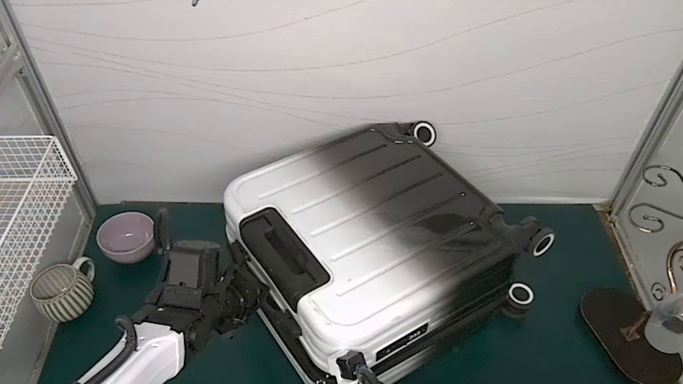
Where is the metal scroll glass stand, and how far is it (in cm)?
(613, 328), 102.1 cm
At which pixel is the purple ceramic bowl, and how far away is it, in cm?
(124, 237), 113.3 cm
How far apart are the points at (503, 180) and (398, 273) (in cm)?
51.5
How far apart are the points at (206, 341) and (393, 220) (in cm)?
37.7
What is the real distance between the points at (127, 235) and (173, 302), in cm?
50.7
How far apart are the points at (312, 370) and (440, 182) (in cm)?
39.2
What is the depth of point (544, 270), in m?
0.939
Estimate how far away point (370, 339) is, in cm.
77.7
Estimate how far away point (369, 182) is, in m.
0.954
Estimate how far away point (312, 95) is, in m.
1.086
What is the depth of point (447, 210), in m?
0.916
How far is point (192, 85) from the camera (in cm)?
104.1
